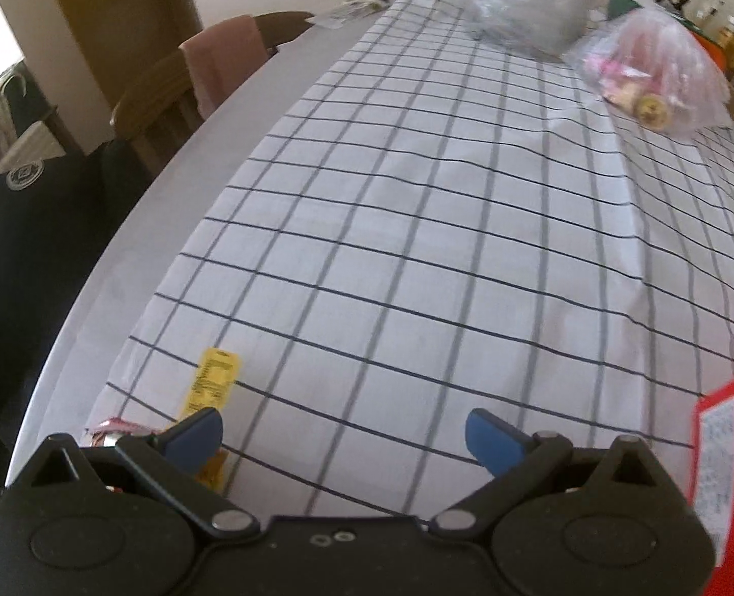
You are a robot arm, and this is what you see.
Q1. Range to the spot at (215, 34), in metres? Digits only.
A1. 0.514

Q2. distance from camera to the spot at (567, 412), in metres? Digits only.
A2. 0.186

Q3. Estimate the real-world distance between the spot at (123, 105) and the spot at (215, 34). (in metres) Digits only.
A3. 0.211

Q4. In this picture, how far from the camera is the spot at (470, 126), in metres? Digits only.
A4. 0.328

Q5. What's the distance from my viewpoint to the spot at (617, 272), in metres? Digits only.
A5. 0.230

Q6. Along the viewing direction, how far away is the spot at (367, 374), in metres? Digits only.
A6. 0.209

